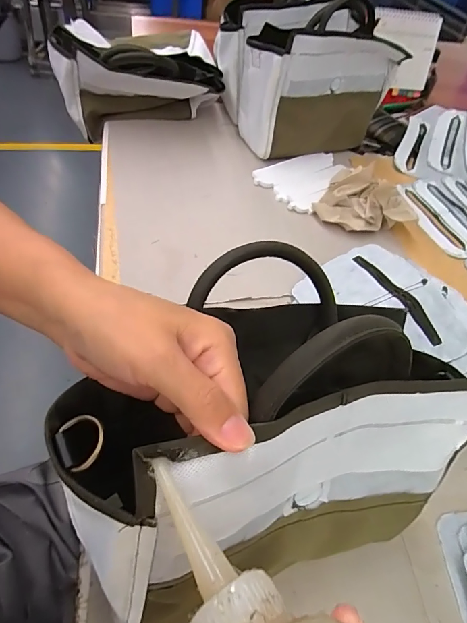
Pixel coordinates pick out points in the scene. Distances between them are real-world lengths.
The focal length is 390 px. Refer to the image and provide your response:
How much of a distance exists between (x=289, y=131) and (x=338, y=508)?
0.612 meters

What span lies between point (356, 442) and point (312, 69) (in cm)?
60.3

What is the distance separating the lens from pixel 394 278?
46.4 cm

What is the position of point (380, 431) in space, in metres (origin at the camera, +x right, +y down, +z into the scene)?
(0.094, 0.077, 0.251)

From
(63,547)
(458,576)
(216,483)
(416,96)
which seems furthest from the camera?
(416,96)

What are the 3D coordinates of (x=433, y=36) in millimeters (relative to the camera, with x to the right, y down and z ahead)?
(430, -594, 834)

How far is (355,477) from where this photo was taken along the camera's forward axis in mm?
264

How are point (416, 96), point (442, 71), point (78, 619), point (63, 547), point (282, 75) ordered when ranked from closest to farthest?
point (78, 619), point (63, 547), point (282, 75), point (416, 96), point (442, 71)

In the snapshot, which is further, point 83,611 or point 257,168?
point 257,168

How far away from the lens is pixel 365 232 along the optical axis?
2.028 feet

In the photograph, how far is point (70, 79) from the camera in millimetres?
651

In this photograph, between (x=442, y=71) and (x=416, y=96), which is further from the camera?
(x=442, y=71)

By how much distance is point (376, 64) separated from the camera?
65.8 centimetres

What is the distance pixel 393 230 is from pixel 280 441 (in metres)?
0.533

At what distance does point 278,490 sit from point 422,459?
0.366 ft

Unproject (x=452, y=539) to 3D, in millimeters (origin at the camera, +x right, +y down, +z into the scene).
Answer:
(199, 207, 359)

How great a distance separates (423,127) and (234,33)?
444 millimetres

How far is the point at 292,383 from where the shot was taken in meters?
0.188

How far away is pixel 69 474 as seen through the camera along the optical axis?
182 millimetres

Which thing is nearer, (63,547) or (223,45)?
(63,547)

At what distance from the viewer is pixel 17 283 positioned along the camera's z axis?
0.710 feet

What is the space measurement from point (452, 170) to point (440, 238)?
0.236 m

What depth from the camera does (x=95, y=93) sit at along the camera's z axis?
0.680 meters
